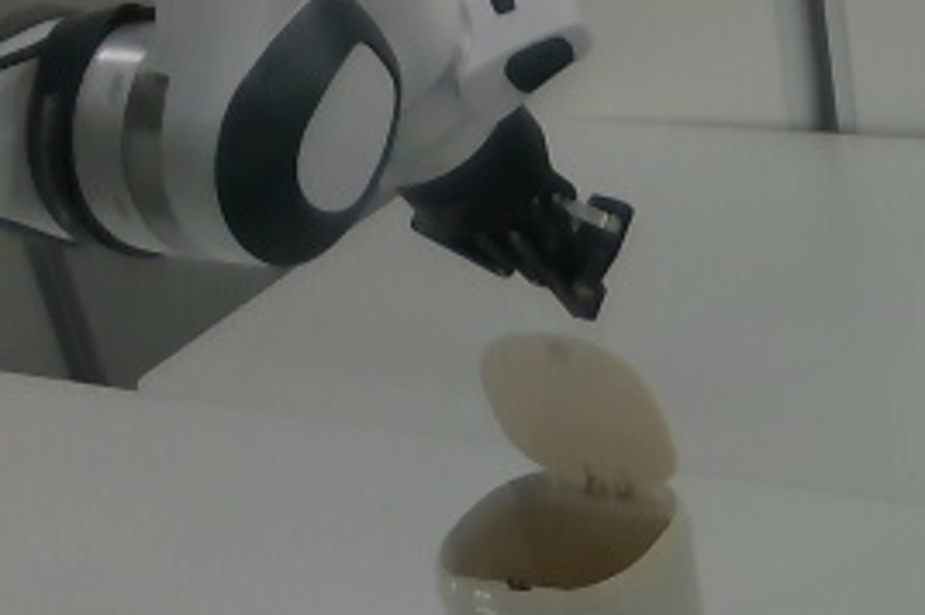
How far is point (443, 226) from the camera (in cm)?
102.3
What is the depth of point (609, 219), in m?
1.048
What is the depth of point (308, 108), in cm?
84.2
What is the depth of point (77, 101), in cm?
86.2
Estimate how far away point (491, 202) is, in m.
1.008
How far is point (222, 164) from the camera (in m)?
0.834
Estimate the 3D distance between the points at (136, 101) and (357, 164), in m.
0.090
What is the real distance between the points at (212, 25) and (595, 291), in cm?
32.4
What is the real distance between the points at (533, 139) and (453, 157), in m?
0.060
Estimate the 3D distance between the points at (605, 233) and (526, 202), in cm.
4.5
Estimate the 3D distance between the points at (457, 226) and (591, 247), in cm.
7.1
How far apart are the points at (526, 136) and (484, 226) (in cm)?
4.8
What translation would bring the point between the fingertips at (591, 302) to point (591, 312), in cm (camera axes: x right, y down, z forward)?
0.1, 0.7, -1.1
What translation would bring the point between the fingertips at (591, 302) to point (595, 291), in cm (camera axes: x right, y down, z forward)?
0.4, -0.2, -2.5
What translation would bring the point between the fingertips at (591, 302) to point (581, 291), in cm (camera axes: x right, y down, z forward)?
-0.3, -0.2, -2.6
